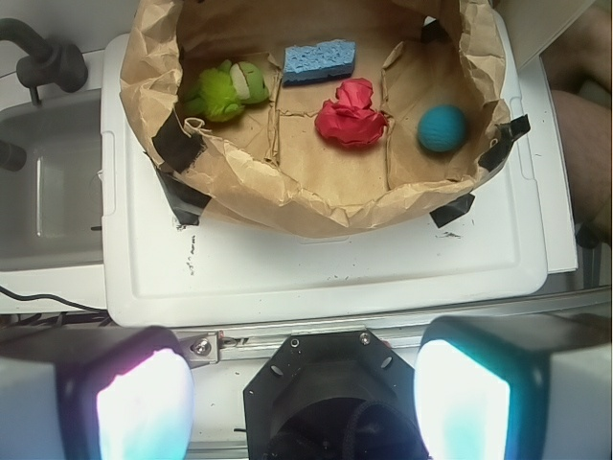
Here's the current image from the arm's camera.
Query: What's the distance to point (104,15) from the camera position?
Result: ~28.2 centimeters
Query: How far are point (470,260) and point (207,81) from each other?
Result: ~28.7 centimeters
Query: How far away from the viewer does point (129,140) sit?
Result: ~29.7 centimeters
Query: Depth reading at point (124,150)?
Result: ~29.6 centimeters
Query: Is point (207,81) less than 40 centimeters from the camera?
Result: yes
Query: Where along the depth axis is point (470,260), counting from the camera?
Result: ~27.8 centimeters
